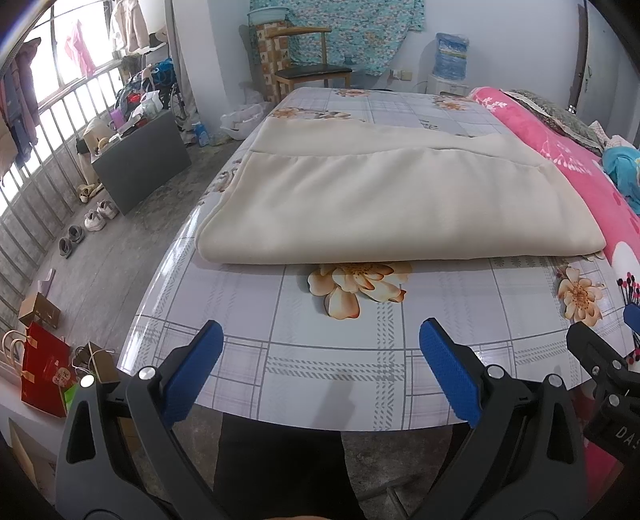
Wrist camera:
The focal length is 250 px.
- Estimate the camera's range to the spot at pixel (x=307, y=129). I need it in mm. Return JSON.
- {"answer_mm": 306}
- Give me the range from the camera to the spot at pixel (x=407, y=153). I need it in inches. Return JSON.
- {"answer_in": 9.5}
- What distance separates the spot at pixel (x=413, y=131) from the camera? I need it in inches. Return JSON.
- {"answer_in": 11.8}
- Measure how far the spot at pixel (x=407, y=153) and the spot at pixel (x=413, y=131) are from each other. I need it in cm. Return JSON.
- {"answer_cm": 9.2}
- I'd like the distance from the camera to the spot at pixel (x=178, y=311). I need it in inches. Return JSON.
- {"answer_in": 7.5}
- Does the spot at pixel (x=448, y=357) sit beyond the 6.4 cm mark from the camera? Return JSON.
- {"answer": true}
